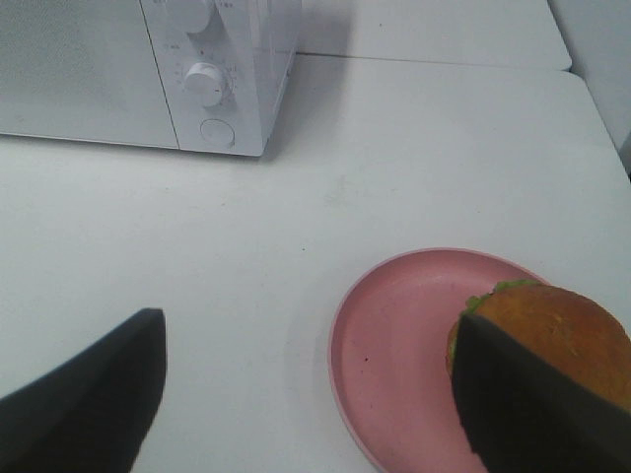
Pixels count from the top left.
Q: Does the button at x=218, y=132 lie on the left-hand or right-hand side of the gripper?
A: left
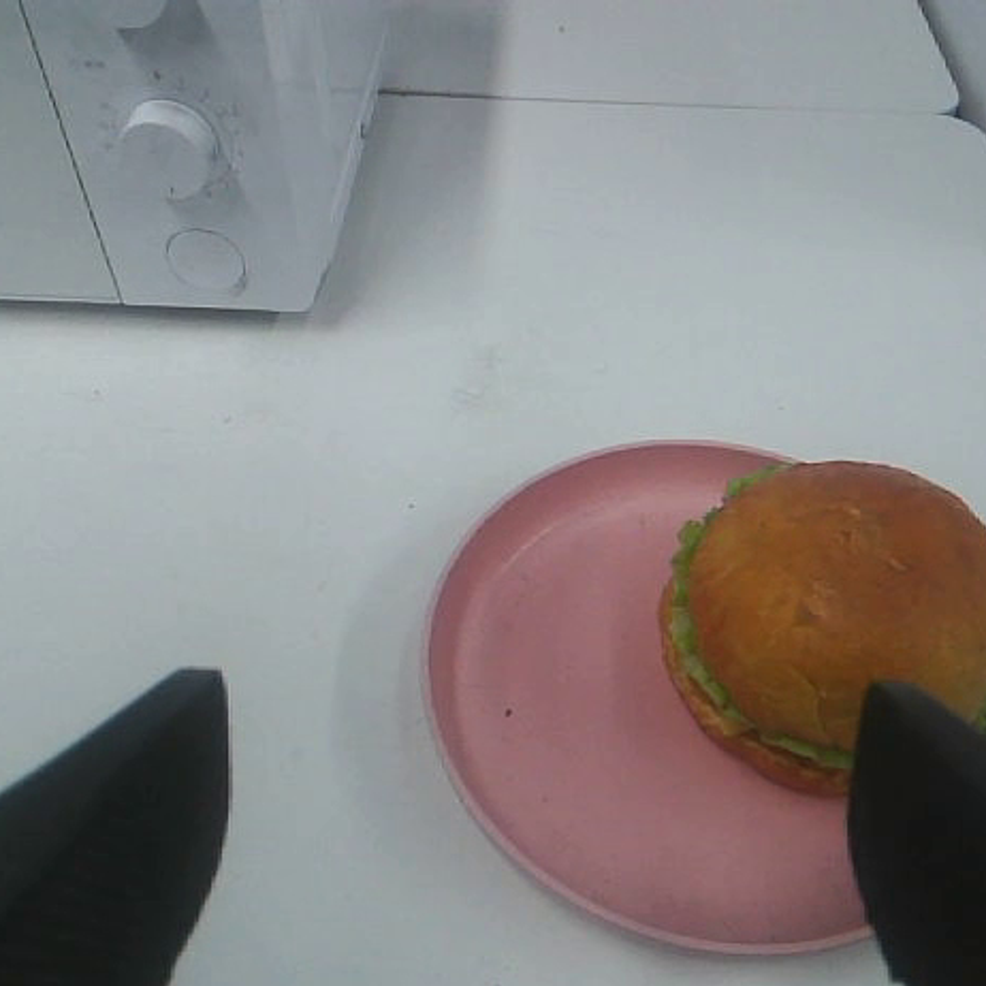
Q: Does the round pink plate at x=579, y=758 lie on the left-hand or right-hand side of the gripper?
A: right
